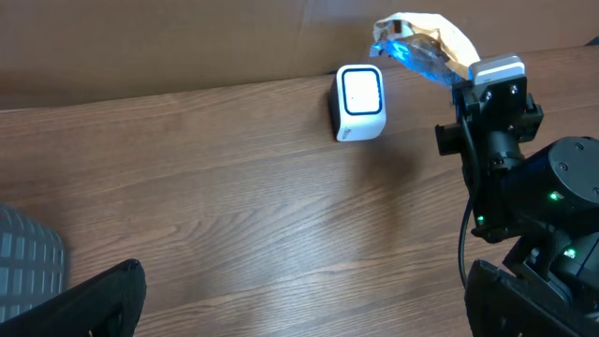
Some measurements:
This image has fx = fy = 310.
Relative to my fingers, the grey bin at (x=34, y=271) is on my left.
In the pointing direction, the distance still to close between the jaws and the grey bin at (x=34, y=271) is 7.7 inches.
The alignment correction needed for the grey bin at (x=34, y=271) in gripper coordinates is 12.5 inches left and 7.6 inches down.
